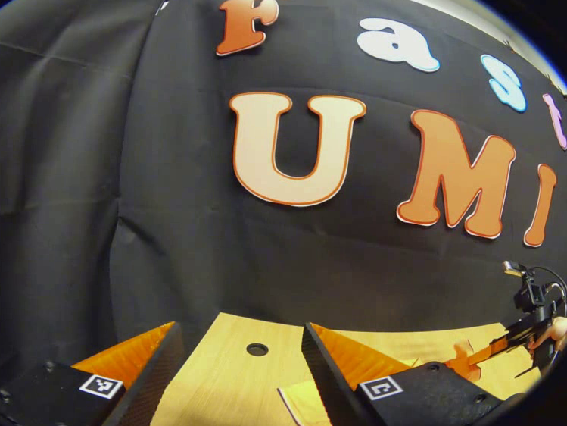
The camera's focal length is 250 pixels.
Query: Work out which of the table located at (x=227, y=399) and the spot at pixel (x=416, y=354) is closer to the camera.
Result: table located at (x=227, y=399)
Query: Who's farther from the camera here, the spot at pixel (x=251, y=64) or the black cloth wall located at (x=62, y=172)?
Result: spot at pixel (x=251, y=64)
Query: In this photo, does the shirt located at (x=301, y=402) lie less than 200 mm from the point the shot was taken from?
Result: no
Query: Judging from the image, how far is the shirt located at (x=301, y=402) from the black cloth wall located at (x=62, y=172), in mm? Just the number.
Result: 779
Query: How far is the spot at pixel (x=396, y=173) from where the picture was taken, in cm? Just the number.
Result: 53.5
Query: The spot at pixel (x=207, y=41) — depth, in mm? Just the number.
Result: 567
